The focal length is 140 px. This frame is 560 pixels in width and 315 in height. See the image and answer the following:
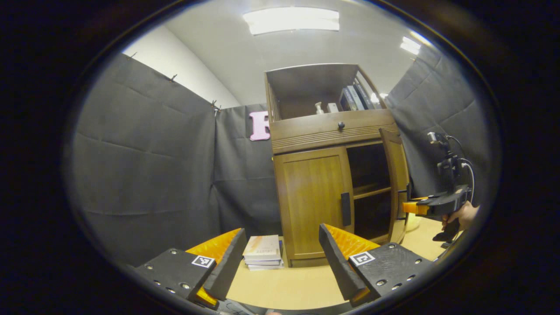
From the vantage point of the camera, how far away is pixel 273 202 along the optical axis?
1.157 meters

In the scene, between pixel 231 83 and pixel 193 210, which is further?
pixel 231 83

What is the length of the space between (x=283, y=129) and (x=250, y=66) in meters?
2.122

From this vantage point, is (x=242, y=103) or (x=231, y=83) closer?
(x=231, y=83)

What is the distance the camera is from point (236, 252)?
10.2 cm

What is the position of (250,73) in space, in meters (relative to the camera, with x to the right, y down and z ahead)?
(-0.522, -1.736, 2.005)

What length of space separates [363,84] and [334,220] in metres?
0.875

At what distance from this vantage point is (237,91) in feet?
8.027

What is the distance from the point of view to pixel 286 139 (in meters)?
0.559

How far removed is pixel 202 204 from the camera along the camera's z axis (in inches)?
36.85

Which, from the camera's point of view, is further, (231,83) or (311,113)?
(231,83)

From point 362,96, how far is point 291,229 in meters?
0.890

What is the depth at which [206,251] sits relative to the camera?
82 millimetres

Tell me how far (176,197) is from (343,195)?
3.278 ft

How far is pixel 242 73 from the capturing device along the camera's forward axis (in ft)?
6.461

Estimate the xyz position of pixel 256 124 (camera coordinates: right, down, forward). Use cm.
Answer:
(-23.2, -40.9, 136.4)

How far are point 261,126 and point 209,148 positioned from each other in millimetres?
566

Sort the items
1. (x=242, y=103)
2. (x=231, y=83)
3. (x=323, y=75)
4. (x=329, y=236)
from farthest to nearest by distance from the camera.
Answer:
(x=242, y=103) > (x=231, y=83) > (x=323, y=75) > (x=329, y=236)

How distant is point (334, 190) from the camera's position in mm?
486

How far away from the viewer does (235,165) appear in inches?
48.04

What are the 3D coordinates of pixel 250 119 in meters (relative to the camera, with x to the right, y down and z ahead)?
(-0.309, -0.486, 1.391)

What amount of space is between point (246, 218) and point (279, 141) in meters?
0.911

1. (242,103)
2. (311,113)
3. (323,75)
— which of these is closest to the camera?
(323,75)
